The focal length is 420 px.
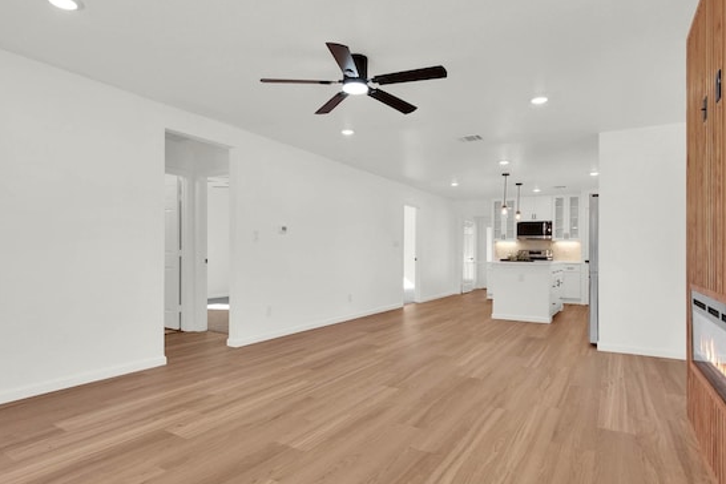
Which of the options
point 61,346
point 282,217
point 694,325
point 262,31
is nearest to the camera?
point 694,325

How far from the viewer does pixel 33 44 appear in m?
3.19

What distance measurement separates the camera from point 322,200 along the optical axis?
21.6 ft

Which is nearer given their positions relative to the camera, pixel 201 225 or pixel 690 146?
pixel 690 146

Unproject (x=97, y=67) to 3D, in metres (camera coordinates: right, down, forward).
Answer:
(-2.17, -1.43, 3.53)

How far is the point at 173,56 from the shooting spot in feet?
10.9

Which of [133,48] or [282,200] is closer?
[133,48]

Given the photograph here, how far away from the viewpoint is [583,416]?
290cm

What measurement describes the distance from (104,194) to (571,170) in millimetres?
6930

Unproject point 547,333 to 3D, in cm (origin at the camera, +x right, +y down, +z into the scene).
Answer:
(267, 132, 597)

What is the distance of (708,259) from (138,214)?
4.45 metres

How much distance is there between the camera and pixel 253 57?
10.8 feet

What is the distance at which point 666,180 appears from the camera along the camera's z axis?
4.66 m

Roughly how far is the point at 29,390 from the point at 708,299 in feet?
15.3

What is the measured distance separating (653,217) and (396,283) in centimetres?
486

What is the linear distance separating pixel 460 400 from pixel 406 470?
3.77ft

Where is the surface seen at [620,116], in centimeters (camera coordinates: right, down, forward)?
(276, -135, 443)

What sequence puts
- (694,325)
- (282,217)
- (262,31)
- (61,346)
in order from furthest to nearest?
(282,217), (61,346), (262,31), (694,325)

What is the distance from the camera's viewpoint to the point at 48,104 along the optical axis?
139 inches

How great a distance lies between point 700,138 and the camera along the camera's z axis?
2.32 meters

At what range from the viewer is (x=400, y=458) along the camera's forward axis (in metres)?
2.35

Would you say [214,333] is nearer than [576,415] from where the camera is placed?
No

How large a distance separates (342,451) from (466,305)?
6893 mm
